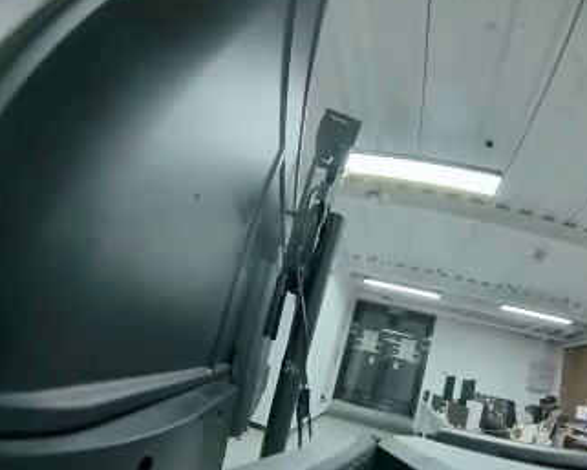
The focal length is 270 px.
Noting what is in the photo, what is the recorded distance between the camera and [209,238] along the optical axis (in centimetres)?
24.8

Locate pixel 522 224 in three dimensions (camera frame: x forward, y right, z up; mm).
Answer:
(1972, 1988, 214)

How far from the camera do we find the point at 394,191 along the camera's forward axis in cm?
251.3

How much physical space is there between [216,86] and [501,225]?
102.56 inches

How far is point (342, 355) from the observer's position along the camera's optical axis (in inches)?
175.97

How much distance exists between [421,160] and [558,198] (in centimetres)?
135.2

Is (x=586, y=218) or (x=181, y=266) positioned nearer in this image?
(x=181, y=266)

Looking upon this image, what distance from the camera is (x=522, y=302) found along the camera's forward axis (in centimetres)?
323.9

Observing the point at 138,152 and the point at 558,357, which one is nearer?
the point at 138,152

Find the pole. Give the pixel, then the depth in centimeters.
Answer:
(311, 284), 58.6 centimeters

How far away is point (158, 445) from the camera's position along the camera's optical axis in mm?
129

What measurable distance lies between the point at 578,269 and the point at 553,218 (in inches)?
47.04

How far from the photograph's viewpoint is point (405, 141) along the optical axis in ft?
6.67

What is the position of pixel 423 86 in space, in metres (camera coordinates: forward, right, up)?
(1.588, 0.740, 0.968)

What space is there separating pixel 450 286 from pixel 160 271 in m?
4.42

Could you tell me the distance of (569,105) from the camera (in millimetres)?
1129

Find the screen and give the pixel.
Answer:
[88,266]

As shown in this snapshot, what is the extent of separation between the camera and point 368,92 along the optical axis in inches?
71.22

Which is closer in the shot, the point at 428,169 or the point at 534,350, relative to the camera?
the point at 428,169
